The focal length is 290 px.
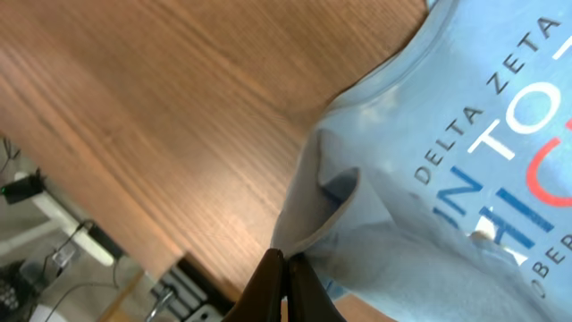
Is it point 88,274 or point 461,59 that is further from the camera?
point 88,274

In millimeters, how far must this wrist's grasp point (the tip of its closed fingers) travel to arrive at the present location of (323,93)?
191

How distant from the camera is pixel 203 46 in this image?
26.9 centimetres

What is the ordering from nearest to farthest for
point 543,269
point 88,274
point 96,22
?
point 543,269
point 96,22
point 88,274

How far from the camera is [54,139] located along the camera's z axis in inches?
12.99

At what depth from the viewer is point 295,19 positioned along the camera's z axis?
0.811 ft

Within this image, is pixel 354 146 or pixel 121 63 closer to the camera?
pixel 354 146

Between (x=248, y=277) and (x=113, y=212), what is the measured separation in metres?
0.176

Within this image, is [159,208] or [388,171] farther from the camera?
[159,208]

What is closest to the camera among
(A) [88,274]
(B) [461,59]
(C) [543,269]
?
(B) [461,59]

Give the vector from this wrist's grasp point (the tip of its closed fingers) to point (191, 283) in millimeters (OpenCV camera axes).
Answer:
(-104, 99, 222)

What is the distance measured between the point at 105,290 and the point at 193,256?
1.539m

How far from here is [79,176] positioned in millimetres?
336

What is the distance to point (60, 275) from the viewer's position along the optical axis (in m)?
1.539

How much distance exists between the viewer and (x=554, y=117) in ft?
0.737

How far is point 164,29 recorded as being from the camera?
10.70 inches

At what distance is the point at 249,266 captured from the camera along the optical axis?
31.9cm

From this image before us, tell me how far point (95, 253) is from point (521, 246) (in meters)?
1.724

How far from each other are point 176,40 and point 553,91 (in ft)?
1.047

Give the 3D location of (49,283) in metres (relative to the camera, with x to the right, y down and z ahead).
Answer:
(-1.294, 0.664, 1.565)

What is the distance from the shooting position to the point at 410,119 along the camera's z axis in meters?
0.246

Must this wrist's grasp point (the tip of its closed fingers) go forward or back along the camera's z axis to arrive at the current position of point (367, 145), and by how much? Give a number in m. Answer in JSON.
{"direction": "forward", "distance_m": 0.164}

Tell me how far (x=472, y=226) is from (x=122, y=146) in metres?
0.357

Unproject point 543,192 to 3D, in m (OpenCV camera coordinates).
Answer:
(0.214, 0.026, 0.240)

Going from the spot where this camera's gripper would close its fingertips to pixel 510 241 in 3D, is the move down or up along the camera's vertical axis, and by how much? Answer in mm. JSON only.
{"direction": "down", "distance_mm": 36}

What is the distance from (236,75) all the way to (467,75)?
19.6 cm

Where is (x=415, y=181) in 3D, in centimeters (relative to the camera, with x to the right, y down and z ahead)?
(11.4, 1.7, 25.9)
